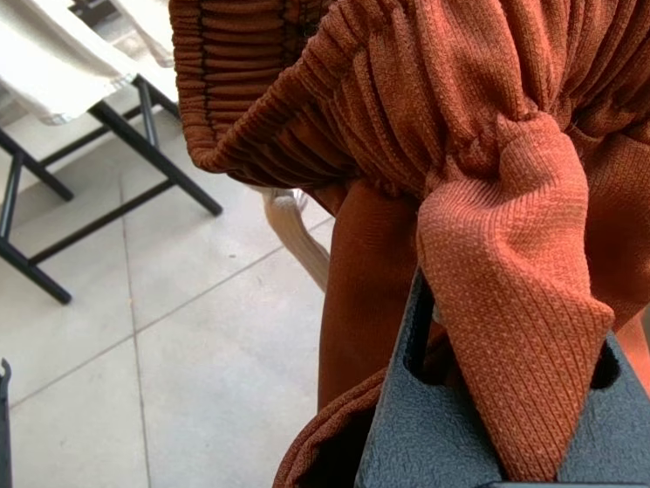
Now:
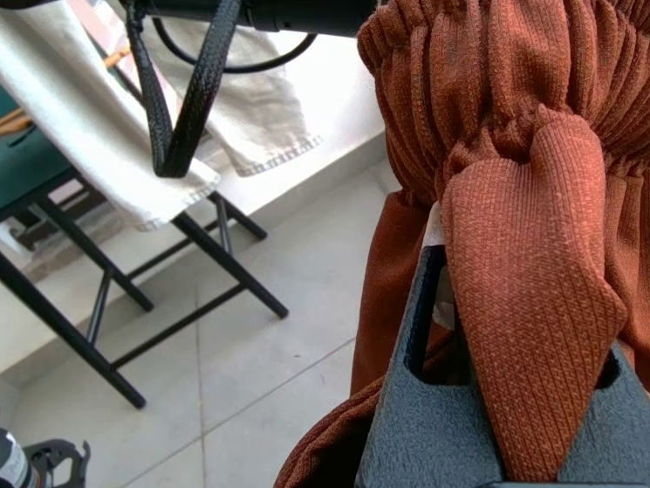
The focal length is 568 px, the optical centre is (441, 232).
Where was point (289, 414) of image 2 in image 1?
[225, 315]
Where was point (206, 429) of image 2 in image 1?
[138, 328]
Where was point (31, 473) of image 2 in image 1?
out of view
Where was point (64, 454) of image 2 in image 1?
out of view
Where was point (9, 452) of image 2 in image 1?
out of view
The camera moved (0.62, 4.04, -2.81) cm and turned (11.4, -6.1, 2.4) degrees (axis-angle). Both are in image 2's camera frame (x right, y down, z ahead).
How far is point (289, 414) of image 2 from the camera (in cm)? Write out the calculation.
In image 1: (225, 315)
Lens distortion: small
With the camera's turn undone = (225, 315) rotated by (-11.4, 6.1, -2.4) degrees = (289, 439)
Disparity in y = 439 - 414 = 25 px
Pixels from centre = 439 - 232 = 207 px
Depth = (focal length * move down - pixels from centre * move ahead) / disparity = (568 * 4.04 - 207 * (-2.81)) / 25 = (2294.72 - (-581.67)) / 25 = 2876.39 / 25 = 115.1 cm
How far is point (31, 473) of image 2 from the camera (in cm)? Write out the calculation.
In image 1: out of view, so can't triangulate
Depth ~ 55.2 cm
